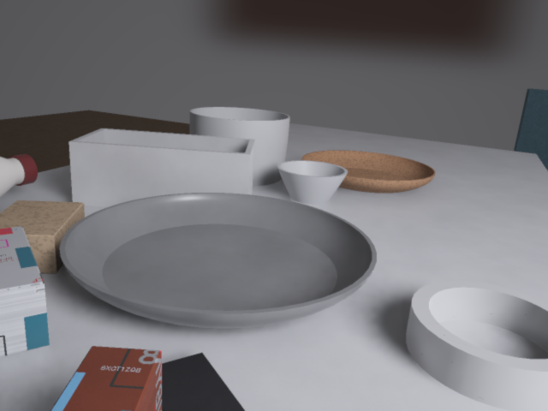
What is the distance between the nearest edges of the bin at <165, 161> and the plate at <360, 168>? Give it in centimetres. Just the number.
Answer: 9.1
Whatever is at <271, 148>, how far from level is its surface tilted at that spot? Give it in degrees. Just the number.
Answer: 87
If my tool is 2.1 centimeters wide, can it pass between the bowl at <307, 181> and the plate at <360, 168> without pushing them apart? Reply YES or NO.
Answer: NO
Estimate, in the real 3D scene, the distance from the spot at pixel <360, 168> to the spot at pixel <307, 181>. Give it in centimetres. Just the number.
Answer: 23.2
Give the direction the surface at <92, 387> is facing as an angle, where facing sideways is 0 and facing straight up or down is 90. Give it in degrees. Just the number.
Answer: 90
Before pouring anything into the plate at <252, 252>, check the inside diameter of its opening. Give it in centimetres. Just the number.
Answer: 22.0
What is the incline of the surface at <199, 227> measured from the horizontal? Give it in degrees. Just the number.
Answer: 2
